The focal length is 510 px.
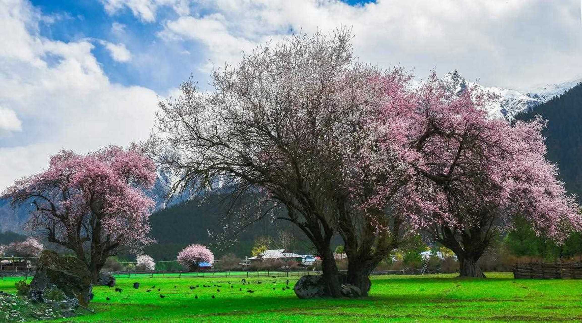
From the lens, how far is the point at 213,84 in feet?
72.6

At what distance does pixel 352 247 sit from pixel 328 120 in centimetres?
606

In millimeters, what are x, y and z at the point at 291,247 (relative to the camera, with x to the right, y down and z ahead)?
(7, 4975, 29344)

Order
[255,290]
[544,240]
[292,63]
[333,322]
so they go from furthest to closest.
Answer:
[544,240], [255,290], [292,63], [333,322]

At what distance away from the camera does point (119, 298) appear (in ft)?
82.2

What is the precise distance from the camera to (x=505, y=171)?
105ft

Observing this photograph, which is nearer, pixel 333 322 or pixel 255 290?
pixel 333 322

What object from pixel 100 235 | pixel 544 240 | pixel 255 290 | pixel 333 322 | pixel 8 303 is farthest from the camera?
pixel 544 240

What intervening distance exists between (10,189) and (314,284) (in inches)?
1250

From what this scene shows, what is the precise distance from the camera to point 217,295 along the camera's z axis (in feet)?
90.4

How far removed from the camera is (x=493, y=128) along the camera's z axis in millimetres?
26453

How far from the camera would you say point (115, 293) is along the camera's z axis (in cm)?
2980

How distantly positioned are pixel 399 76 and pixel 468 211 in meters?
11.3

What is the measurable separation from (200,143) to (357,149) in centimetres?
663

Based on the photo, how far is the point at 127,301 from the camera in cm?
2312

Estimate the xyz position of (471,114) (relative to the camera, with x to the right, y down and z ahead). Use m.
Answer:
(9.75, -2.56, 27.41)

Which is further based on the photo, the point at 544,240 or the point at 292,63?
the point at 544,240

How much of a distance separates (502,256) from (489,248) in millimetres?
7513

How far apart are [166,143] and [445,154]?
14189mm

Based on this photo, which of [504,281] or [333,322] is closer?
[333,322]

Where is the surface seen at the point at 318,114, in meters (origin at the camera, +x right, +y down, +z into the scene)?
(1.16, -1.95, 21.02)

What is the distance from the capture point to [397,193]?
22328mm

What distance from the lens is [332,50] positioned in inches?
870
